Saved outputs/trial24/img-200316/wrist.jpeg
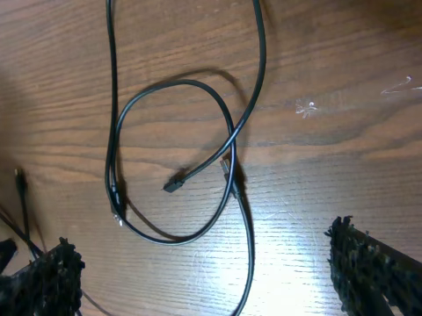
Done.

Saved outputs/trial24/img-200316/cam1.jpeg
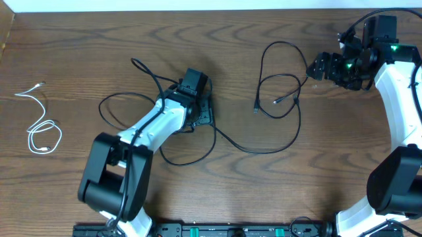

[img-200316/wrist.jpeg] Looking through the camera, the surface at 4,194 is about 36.0 cm away.
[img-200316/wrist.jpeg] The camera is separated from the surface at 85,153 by 30.4 cm.
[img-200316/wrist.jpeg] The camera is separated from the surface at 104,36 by 27.3 cm.
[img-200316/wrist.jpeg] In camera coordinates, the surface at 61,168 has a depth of 31.8 cm.
